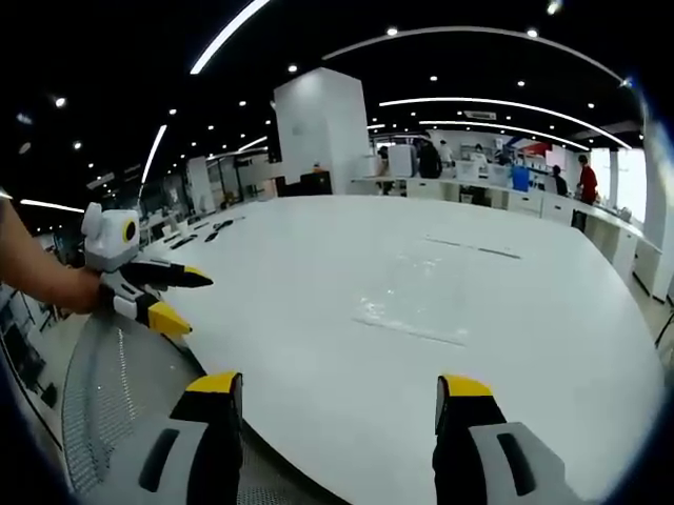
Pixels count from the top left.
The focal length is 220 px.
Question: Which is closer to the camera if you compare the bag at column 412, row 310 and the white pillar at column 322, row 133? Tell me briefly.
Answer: The bag.

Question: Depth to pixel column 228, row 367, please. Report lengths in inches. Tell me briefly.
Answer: Roughly 9.8 inches from the viewpoint.

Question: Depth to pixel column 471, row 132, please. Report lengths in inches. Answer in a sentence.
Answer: Its depth is about 185.5 inches.

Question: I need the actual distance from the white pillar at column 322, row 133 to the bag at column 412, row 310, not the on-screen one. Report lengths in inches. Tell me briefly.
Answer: Approximately 118.3 inches.

